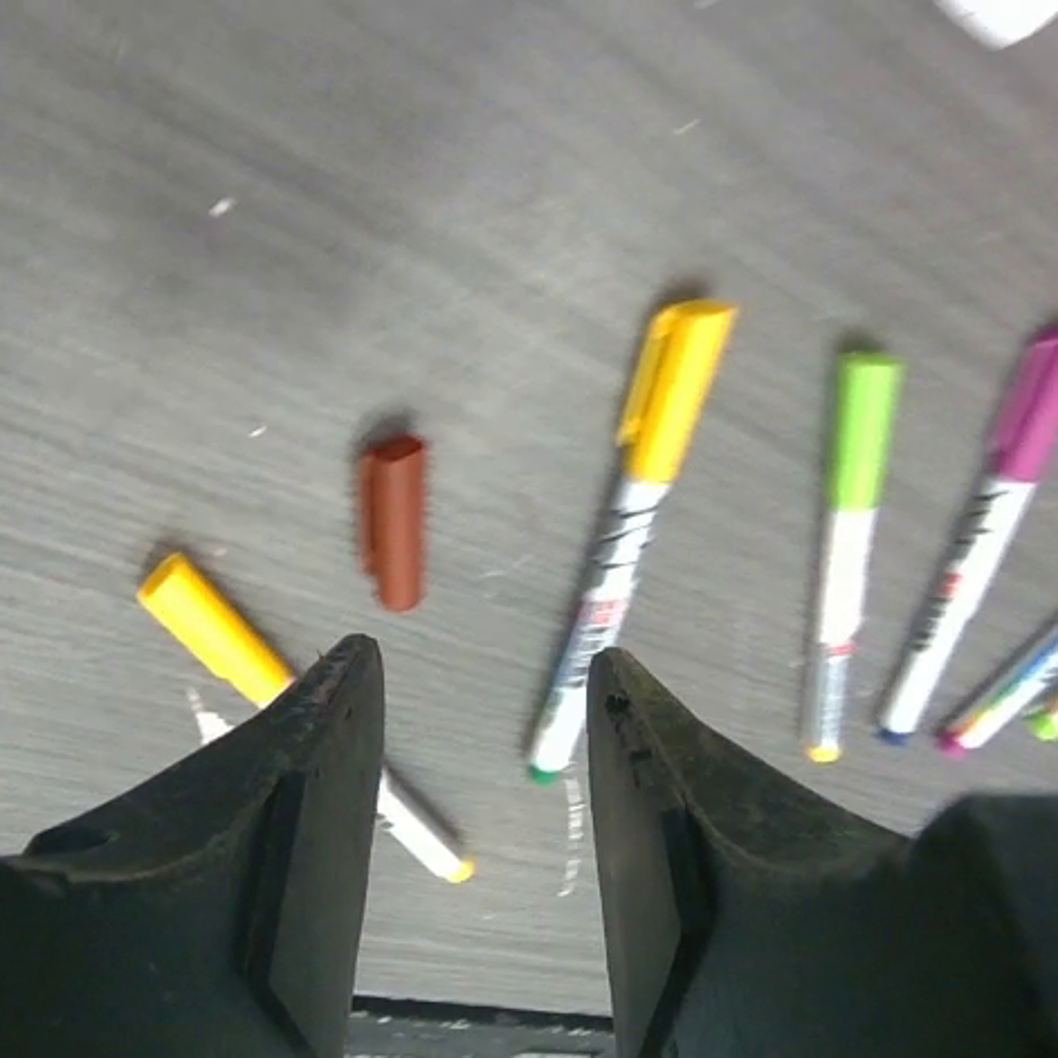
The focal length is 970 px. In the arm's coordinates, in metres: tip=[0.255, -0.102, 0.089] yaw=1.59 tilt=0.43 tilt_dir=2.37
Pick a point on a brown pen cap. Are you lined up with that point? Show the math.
Brown pen cap: pixel (394, 459)
Where the gripper would land: (387, 471)
Gap right in the picture ≈ 0.002 m
Gap up in the picture ≈ 0.002 m
Picture right, in the arm's axes = (cos(yaw), sin(yaw)) = (cos(1.59), sin(1.59)) = (-0.019, 1.000)
Picture up, in the arm's axes = (-sin(yaw), cos(yaw)) = (-1.000, -0.019)
Move = gap right · picture right + gap up · picture up = 0.002 · (-0.019, 1.000) + 0.002 · (-1.000, -0.019) = (-0.002, 0.002) m
New position = tip + move = (0.255, -0.102) + (-0.002, 0.002) = (0.253, -0.100) m
Length of the move = √((-0.002)² + 0.002²) = 0.003 m
Lined up (within 0.02 m)? 0.003 < 0.02, so yes
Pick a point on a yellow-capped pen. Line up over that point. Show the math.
Yellow-capped pen: pixel (690, 326)
Where the gripper would land: (387, 471)
Gap right in the picture ≈ 0.065 m
Gap up in the picture ≈ 0.026 m
Picture right, in the arm's axes = (cos(yaw), sin(yaw)) = (cos(1.59), sin(1.59)) = (-0.019, 1.000)
Picture up, in the arm's axes = (-sin(yaw), cos(yaw)) = (-1.000, -0.019)
Move = gap right · picture right + gap up · picture up = 0.065 · (-0.019, 1.000) + 0.026 · (-1.000, -0.019) = (-0.027, 0.065) m
New position = tip + move = (0.255, -0.102) + (-0.027, 0.065) = (0.228, -0.037) m
Length of the move = √((-0.027)² + 0.065²) = 0.070 m
Lined up to begin with (within 0.02 m)? 0.070 ≥ 0.02, so no
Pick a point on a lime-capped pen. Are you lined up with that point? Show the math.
Lime-capped pen: pixel (870, 371)
Where the gripper would land: (387, 471)
Gap right in the picture ≈ 0.112 m
Gap up in the picture ≈ 0.010 m
Picture right, in the arm's axes = (cos(yaw), sin(yaw)) = (cos(1.59), sin(1.59)) = (-0.019, 1.000)
Picture up, in the arm's axes = (-sin(yaw), cos(yaw)) = (-1.000, -0.019)
Move = gap right · picture right + gap up · picture up = 0.112 · (-0.019, 1.000) + 0.010 · (-1.000, -0.019) = (-0.012, 0.112) m
New position = tip + move = (0.255, -0.102) + (-0.012, 0.112) = (0.243, 0.010) m
Length of the move = √((-0.012)² + 0.112²) = 0.113 m
Lined up (within 0.02 m)? 0.113 ≥ 0.02, so no
